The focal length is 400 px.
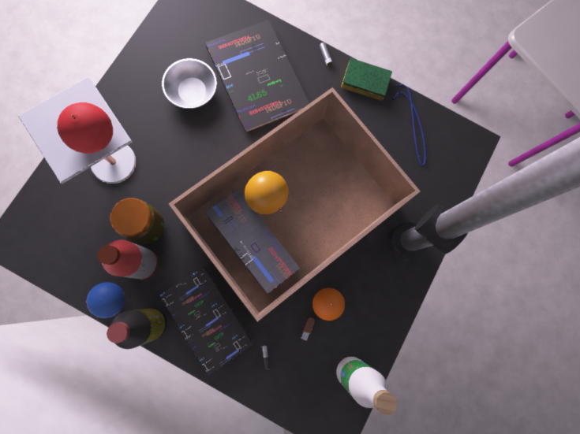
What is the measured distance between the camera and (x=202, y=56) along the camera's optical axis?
0.896 meters

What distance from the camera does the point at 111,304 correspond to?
72.5 cm

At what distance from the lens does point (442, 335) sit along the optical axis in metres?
1.618

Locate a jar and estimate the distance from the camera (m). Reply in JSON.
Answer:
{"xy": [136, 220], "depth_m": 0.715}

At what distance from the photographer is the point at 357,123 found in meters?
0.764

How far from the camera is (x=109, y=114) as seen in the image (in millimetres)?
671

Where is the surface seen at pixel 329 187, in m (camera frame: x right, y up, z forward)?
(0.085, 0.063, 0.852)

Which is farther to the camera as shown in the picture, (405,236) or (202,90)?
(202,90)

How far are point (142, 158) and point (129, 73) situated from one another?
199 mm

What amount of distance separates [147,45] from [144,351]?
1068 millimetres

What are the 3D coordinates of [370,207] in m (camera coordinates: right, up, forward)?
(0.172, 0.020, 0.850)

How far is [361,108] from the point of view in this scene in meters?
0.896

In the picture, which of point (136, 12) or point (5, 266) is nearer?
point (5, 266)

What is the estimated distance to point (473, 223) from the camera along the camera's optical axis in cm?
56.0

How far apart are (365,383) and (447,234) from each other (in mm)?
268

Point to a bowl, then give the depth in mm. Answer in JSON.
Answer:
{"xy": [188, 83], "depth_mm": 877}

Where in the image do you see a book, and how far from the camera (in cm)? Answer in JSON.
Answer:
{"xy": [257, 76], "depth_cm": 87.8}

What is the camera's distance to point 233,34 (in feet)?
2.934

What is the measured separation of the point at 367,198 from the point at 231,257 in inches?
12.34

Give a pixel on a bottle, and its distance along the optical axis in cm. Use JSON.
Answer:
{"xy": [128, 260], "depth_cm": 65.4}
